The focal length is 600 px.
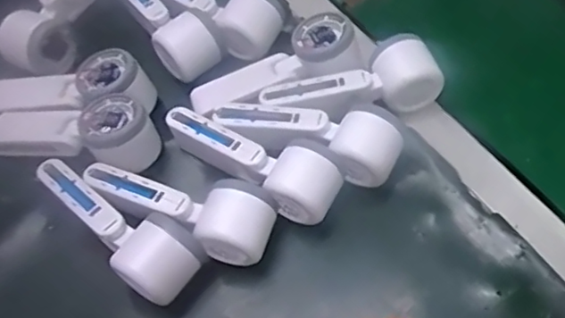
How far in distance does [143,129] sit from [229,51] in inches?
5.20

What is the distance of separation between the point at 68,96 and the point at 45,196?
0.100 m

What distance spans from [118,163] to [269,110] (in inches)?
5.53

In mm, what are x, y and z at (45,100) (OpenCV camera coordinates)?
(-222, -54, 596)

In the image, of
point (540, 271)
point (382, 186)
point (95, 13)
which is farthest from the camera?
point (95, 13)

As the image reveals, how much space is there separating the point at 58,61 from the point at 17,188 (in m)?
0.147

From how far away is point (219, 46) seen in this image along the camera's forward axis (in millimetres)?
609

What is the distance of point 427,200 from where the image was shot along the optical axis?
511mm

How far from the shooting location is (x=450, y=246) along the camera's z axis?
487 millimetres

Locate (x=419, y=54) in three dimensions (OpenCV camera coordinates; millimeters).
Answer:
(125, -95, 542)

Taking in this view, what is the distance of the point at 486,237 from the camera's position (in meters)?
0.483

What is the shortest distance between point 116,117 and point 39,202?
0.345ft

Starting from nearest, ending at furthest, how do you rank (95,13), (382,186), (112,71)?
(382,186)
(112,71)
(95,13)

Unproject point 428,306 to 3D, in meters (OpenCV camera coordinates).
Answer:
(0.119, 0.120, 0.471)

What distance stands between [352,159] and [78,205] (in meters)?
0.229

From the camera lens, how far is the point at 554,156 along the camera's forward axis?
1.814 feet

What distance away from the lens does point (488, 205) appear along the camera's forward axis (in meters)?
0.497

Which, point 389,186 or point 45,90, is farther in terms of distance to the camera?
point 45,90

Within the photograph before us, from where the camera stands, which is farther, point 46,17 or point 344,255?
point 46,17

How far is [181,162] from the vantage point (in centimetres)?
60.4

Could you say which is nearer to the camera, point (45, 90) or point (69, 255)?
point (69, 255)

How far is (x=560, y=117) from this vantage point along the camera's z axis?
0.544 m

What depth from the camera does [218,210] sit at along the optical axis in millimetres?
480
